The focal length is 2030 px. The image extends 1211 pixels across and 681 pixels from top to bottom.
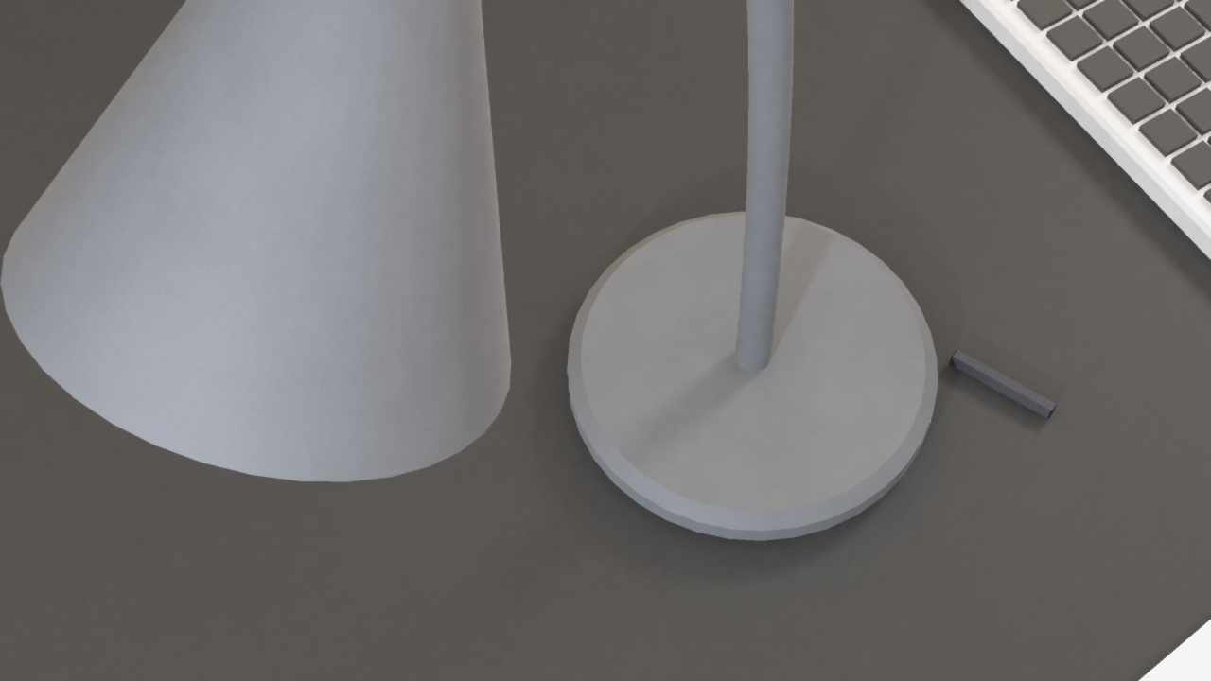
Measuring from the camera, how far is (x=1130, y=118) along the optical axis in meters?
0.80

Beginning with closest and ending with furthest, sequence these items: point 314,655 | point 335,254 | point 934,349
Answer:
point 335,254 → point 314,655 → point 934,349

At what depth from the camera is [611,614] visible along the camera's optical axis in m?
0.71

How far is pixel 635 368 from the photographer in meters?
0.74

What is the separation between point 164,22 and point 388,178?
1.671ft

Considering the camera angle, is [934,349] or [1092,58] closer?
[934,349]

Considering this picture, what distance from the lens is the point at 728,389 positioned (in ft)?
2.41

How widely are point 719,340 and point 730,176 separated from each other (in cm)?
9.0

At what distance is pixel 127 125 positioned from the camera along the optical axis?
0.38 m

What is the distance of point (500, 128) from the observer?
819mm

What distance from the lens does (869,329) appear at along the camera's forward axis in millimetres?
748

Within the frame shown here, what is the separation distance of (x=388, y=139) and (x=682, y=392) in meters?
0.38

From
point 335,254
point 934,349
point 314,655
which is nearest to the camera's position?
point 335,254

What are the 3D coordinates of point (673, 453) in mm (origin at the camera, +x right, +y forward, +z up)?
(24, 721, -40)

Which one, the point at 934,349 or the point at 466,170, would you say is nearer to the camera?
the point at 466,170

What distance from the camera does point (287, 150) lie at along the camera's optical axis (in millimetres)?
365

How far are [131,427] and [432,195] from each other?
0.233ft

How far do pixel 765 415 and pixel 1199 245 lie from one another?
0.629 ft

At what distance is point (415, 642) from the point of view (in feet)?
2.31

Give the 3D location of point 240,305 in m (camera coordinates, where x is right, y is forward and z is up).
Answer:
(-0.067, 0.371, 0.007)

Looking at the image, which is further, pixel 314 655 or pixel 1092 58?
pixel 1092 58

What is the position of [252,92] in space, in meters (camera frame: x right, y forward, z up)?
(-0.064, 0.364, 0.045)

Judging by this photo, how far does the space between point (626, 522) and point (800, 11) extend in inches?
9.79
